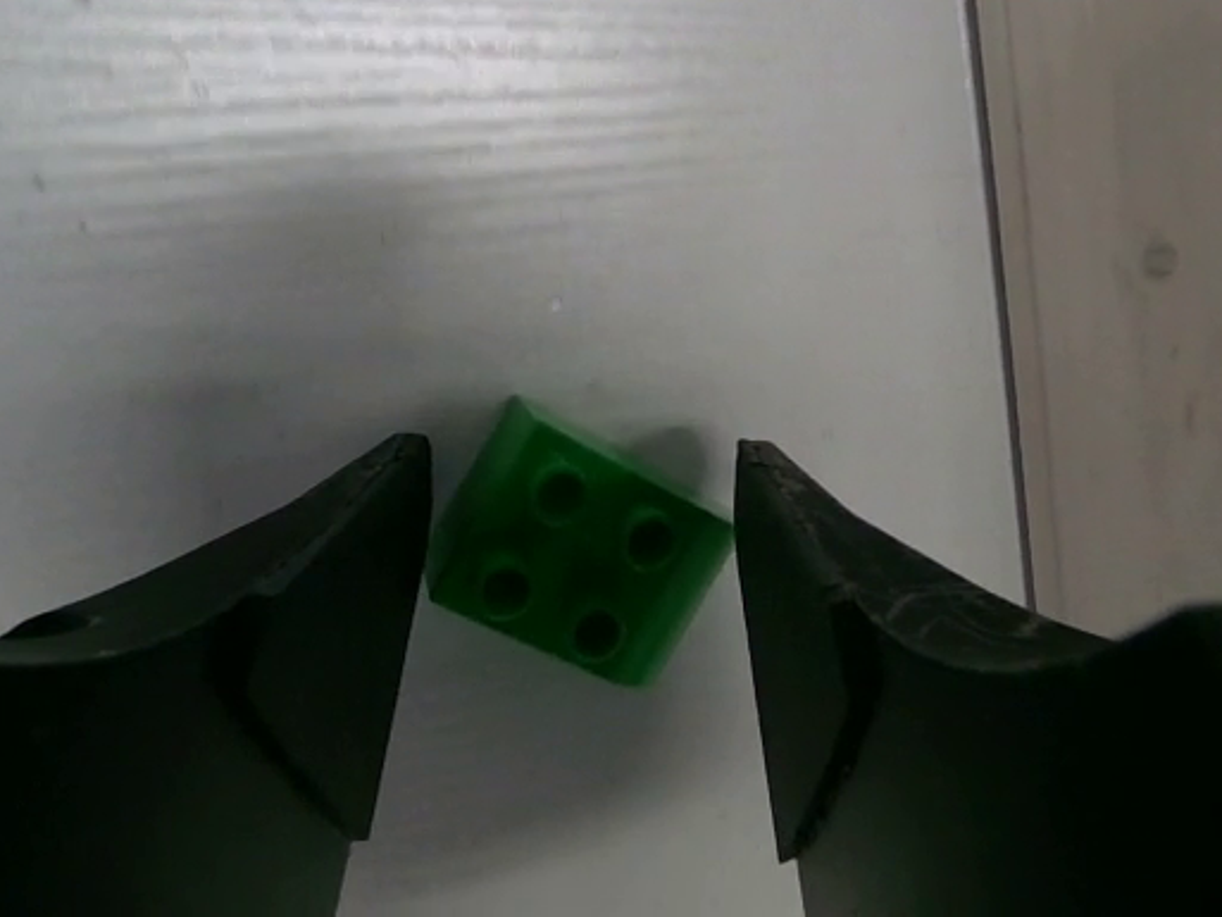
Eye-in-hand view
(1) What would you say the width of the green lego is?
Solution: 41mm.
